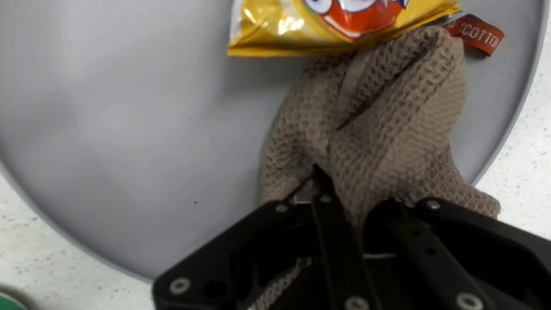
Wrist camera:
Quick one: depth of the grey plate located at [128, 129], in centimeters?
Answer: Roughly 15.3 centimeters
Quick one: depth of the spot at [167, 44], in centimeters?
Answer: Roughly 14.1 centimeters
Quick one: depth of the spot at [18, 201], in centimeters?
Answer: Roughly 16.1 centimeters
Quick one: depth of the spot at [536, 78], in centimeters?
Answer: Roughly 19.3 centimeters
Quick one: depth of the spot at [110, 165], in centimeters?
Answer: Roughly 15.8 centimeters
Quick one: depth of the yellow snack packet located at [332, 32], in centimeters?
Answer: Roughly 10.7 centimeters
